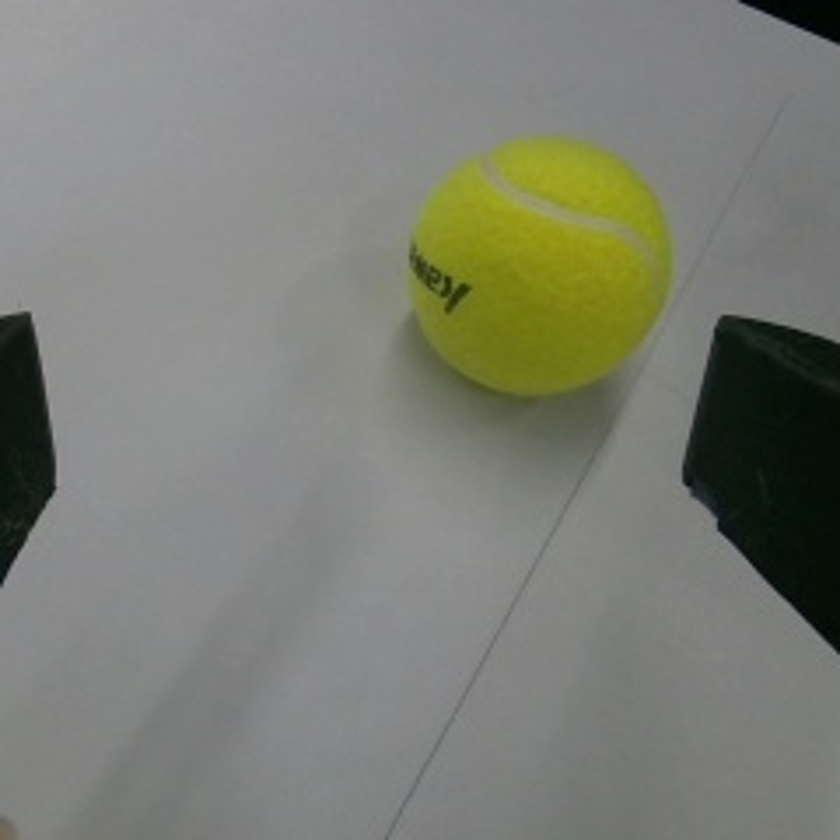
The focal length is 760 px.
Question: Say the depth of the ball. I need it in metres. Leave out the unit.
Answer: 0.171

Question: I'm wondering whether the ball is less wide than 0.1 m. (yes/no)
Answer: yes

